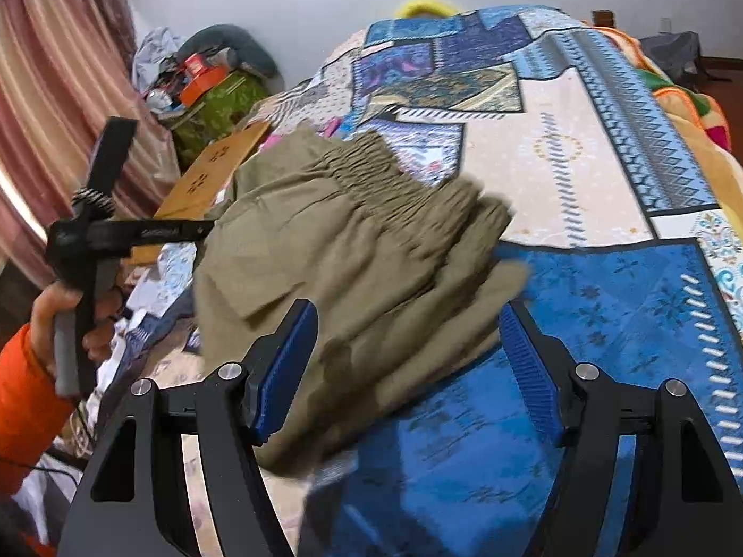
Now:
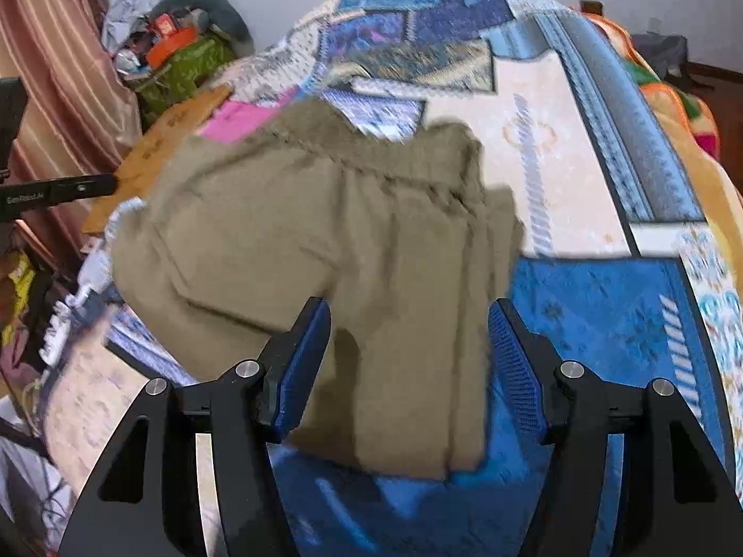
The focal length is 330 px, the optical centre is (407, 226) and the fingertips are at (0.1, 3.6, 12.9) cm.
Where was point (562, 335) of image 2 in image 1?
[599, 312]
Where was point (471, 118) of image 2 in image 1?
[506, 137]
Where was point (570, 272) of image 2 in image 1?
[602, 260]
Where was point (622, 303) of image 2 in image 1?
[648, 282]
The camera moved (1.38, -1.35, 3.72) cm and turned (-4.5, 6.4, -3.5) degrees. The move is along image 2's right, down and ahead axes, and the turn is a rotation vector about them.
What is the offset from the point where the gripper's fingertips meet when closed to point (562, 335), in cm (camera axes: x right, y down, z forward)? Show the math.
In image 1: (599, 312)
Lens distortion: large, but it mostly cancels out here
Without the rotation = (599, 312) rotated by (4.5, -6.4, 3.5) degrees = (545, 291)
Parallax in y = 291 - 335 = -44 px
Pixels from centre = 291 - 226 = 65 px
Depth = (focal length * move down - pixels from centre * move ahead) / parallax = (330 * (-1.35) - 65 * 3.72) / (-44) = (-445.5 - 241.8) / (-44) = -687.3 / (-44) = 15.6 cm
Right of the camera ~ 8.3 cm
Down from the camera ~ 5.8 cm
From the fingertips = (right, down, depth) - fingertips = (8.3, 5.8, 15.6) - (0.1, 3.6, 12.9) = (8.2, 2.2, 2.7) cm
Would the fingertips close on that exact spot? no
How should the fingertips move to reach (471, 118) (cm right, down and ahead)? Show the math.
In image 1: (506, 137)
Lens distortion: small
Without the rotation = (506, 137) rotated by (4.5, -6.4, 3.5) degrees = (475, 117)
Parallax in x = 475 - 471 = 4 px, too small to triangulate
Depth by eye ~ 32.6 cm
Right of the camera ~ 6.7 cm
Down from the camera ~ -11.3 cm
From the fingertips = (right, down, depth) - fingertips = (6.7, -11.3, 32.6) - (0.1, 3.6, 12.9) = (6.6, -14.9, 19.7) cm
Would the fingertips close on that exact spot? no
